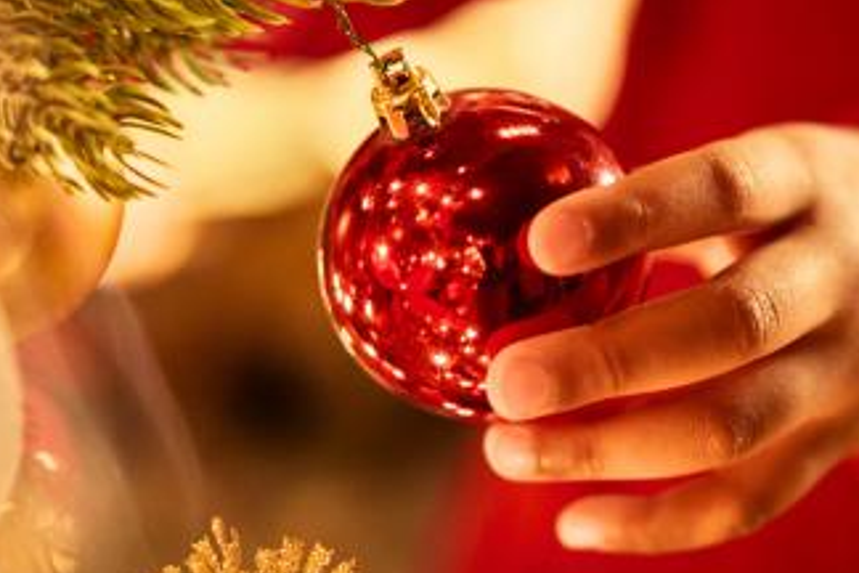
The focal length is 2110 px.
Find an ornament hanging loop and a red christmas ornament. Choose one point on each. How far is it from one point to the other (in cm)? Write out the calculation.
Ornament hanging loop: at (396, 86), depth ≈ 37.6 cm
Red christmas ornament: at (457, 237), depth ≈ 36.4 cm
Gap across the image ≈ 2.8 cm
Depth gap = 37.6 − 36.4 = 1.2 cm
Straight-line distance = √(gap across the image² + depth gap²) = √(2.8² + 1.2²) = 3.0 cm
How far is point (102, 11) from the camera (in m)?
0.360
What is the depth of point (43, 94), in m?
0.341
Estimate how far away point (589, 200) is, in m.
0.364
